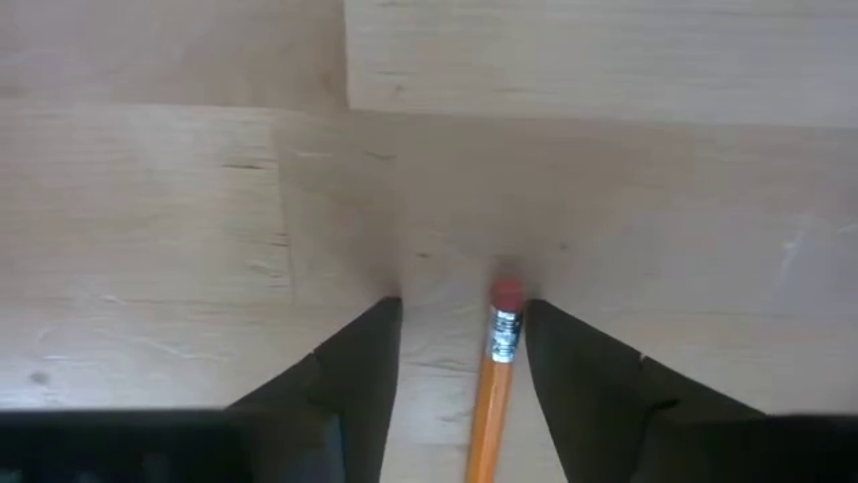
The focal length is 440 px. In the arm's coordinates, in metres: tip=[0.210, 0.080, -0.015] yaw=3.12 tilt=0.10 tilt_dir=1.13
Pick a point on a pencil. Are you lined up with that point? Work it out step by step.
Pencil: pixel (507, 290)
Where the gripper would land: (469, 314)
Offset right in the image ~ 0.008 m
Offset up in the image ~ 0.011 m
Image right, in the arm's axes = (cos(yaw), sin(yaw)) = (cos(3.12), sin(3.12)) = (-1.000, 0.022)
Image up, in the arm's axes = (-sin(yaw), cos(yaw)) = (-0.022, -1.000)
Move = offset right * image right + offset up * image up = 0.008 * (-1.000, 0.022) + 0.011 * (-0.022, -1.000) = (-0.008, -0.011) m
Goal = tip + move = (0.210, 0.080) + (-0.008, -0.011) = (0.202, 0.069) m
Distance to move = sqrt((-0.008)**2 + (-0.011)**2) = 0.014 m
Lined up (within 0.02 m)? 0.014 < 0.02, so yes
